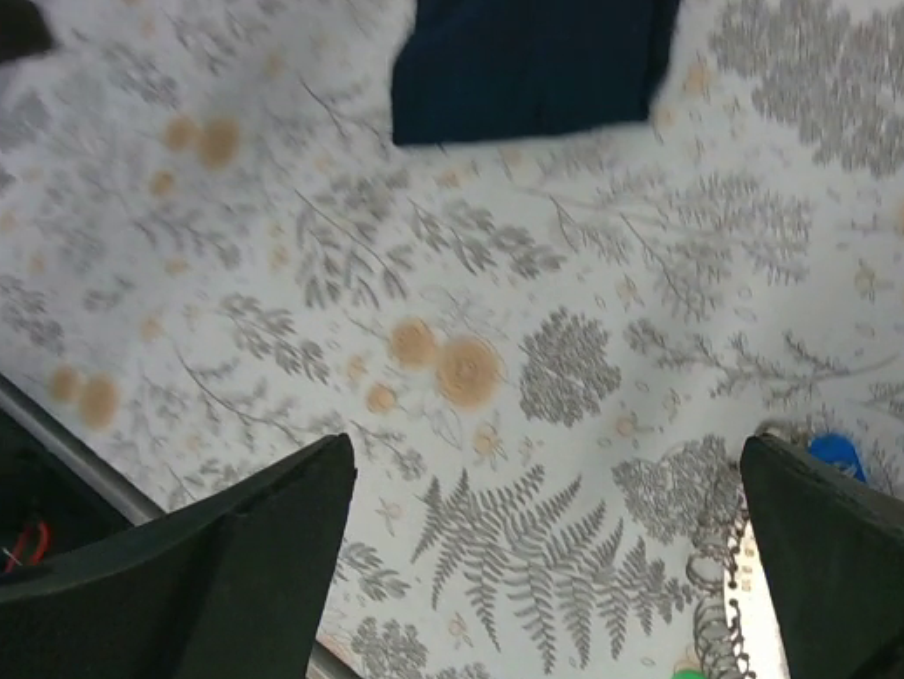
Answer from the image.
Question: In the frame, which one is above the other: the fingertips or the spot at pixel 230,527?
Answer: In the frame, the fingertips are above the spot at pixel 230,527.

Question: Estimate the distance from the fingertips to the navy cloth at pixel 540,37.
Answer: Something like 286 millimeters.

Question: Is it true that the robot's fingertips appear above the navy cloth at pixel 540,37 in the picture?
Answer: No.

